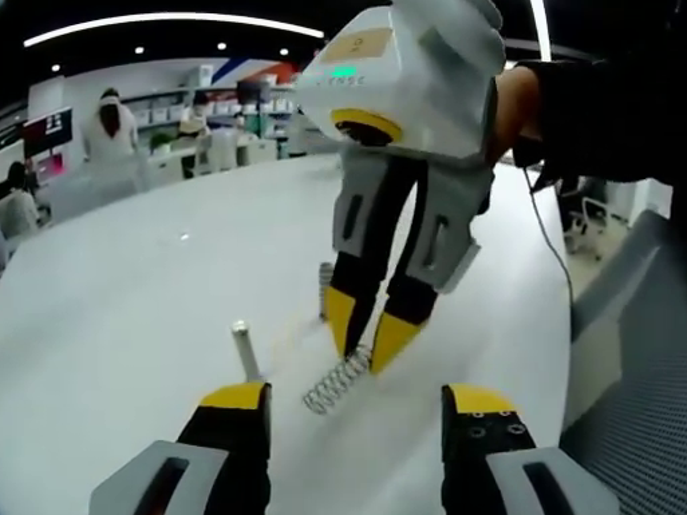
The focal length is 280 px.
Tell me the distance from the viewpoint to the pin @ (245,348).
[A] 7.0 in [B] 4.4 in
A
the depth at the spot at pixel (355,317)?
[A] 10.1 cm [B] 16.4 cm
B
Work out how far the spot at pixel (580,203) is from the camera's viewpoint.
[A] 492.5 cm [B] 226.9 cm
B
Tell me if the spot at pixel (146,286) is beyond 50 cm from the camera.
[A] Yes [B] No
B
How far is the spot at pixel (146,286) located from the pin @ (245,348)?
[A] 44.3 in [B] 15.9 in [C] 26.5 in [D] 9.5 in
D
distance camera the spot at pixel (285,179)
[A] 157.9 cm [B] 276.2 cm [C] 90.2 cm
C
